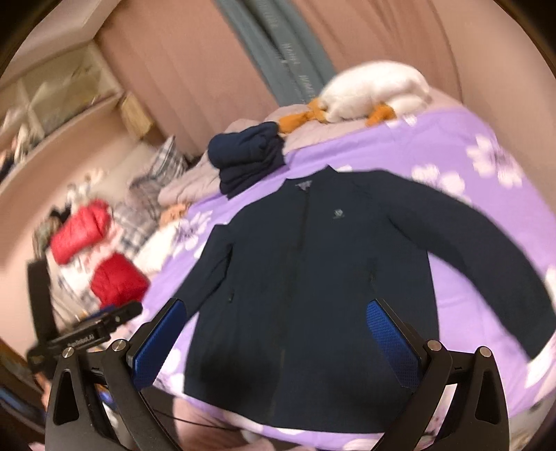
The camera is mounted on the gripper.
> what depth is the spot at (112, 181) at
About 45.5 inches
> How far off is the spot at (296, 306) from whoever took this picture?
About 15.4 inches
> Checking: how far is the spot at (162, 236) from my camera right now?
About 34.3 inches
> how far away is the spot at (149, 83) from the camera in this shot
About 44.9 inches
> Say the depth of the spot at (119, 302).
About 24.2 inches
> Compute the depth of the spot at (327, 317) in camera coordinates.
About 13.6 inches
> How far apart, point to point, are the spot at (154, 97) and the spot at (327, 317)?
About 75.0 inches
